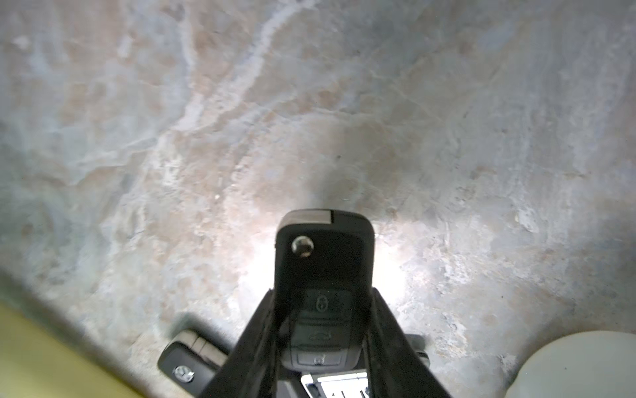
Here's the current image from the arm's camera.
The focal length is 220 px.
Operator: Find the distance between the black plastic car key at (x=323, y=254) and the camera. Answer in a sentence.
Robot: The camera is 81 mm from the black plastic car key at (x=323, y=254).
Operator: What is the true 3D distance from the spot at (x=416, y=192) to the black plastic car key at (x=323, y=254)? Tell me briefly.
Robot: Straight line: 64 mm.
Operator: Check if the spot at (x=120, y=232) is closer to camera than the mottled grey marble desk at (x=240, y=102). (yes/no)
Robot: No
Operator: Tell me the distance between the camera and the spot at (x=211, y=23). Answer in a sentence.
Robot: I'd estimate 106 mm.
Operator: The spot at (x=279, y=184) is how far from the camera? Tell me briefly.
Robot: About 120 mm.
Operator: Taking depth into account, what's the distance between the mottled grey marble desk at (x=240, y=102) and the spot at (x=194, y=130)? Tell me briefly.
Robot: 28 mm or so.
